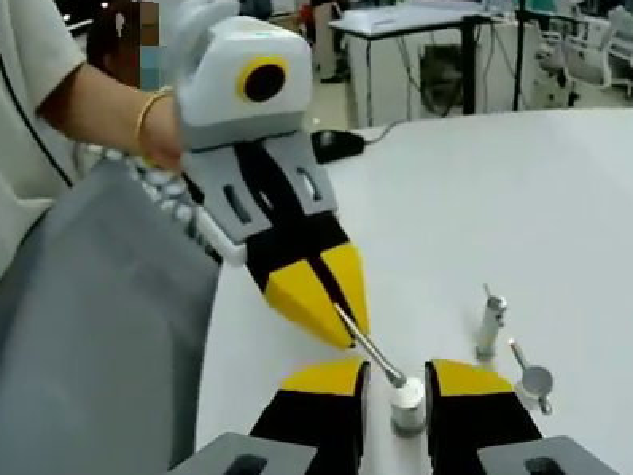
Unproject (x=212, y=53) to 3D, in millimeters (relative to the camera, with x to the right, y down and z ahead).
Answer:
(-52, -82, 135)

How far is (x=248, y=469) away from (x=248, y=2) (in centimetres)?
577.1

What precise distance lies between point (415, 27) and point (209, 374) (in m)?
0.578

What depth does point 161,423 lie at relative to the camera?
0.754ft

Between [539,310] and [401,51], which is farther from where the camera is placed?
[401,51]

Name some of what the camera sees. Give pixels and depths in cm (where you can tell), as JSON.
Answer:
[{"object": "cotter pin", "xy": [371, 347]}, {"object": "bare pin", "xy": [411, 409], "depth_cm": 15.0}]

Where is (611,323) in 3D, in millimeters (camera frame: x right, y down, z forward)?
(235, 78, 192)

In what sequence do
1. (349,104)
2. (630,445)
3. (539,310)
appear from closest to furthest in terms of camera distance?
(630,445) → (539,310) → (349,104)

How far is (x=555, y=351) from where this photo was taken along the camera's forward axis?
196 mm

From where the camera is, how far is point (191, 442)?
0.785 ft

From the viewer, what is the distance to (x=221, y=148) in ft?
0.588

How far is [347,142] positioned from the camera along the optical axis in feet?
1.579

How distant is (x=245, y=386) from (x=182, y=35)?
0.784 feet

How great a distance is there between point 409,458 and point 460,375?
0.433 feet

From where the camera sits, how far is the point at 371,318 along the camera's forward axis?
26.9cm

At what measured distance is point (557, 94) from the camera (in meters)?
1.906

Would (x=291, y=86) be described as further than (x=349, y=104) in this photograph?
No

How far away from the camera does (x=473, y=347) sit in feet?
0.736
